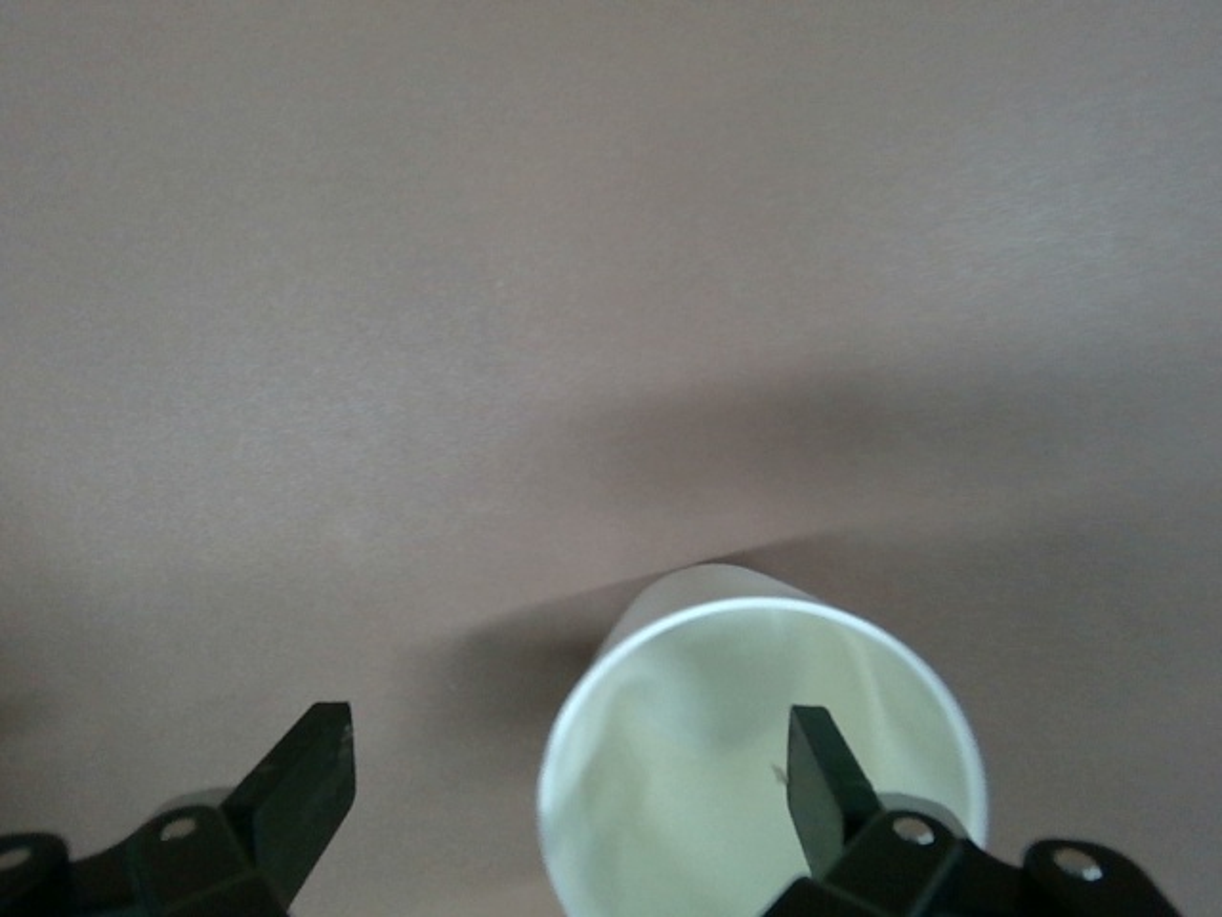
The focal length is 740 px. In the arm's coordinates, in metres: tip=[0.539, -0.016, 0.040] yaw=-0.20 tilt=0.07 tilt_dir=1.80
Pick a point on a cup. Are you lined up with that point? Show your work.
Cup: at (663, 812)
Spot straight below the gripper: (570, 746)
Gap right in the picture: about 0.021 m
Gap up in the picture: about -0.026 m
Picture right, in the arm's axes = (cos(yaw), sin(yaw)) = (cos(-0.20), sin(-0.20)) = (0.980, -0.199)
Picture up, in the arm's axes = (-sin(yaw), cos(yaw)) = (0.199, 0.980)
Move = gap right * picture right + gap up * picture up = 0.021 * (0.980, -0.199) + (-0.026) * (0.199, 0.980) = (0.015, -0.030) m
Goal = tip + move = (0.539, -0.016) + (0.015, -0.030) = (0.554, -0.046) m
Length of the move = sqrt(0.015^2 + (-0.030)^2) = 0.034 m
Lined up (within 0.02 m)? 0.034 >= 0.02, so no
